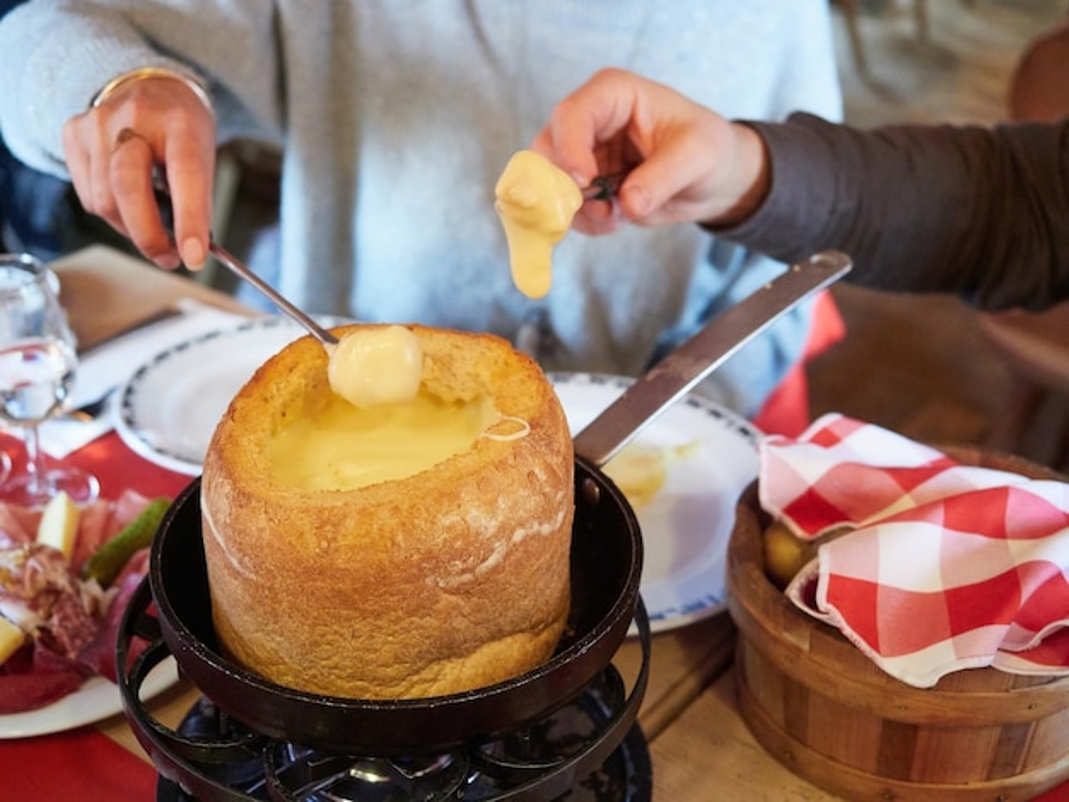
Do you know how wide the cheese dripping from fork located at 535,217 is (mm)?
34 mm.

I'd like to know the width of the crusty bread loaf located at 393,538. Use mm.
141 mm.

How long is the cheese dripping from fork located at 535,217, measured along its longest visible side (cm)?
6.5 cm.

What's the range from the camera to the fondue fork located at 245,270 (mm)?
771 mm.

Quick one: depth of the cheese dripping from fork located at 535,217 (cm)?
74.4 cm.

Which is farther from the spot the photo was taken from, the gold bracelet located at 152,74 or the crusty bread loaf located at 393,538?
The gold bracelet.

